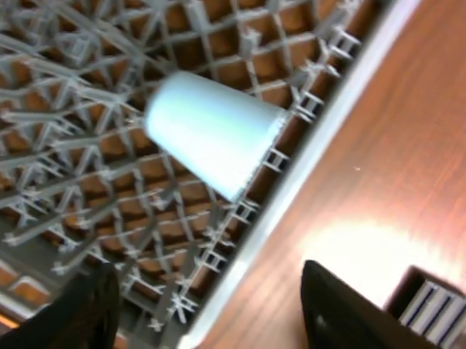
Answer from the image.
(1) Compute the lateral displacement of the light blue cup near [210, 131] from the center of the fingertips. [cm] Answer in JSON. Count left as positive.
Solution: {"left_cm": -0.4}
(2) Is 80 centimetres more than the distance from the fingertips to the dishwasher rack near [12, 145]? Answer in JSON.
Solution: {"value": true}
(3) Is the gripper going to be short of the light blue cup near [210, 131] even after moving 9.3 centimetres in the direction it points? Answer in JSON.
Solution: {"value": true}
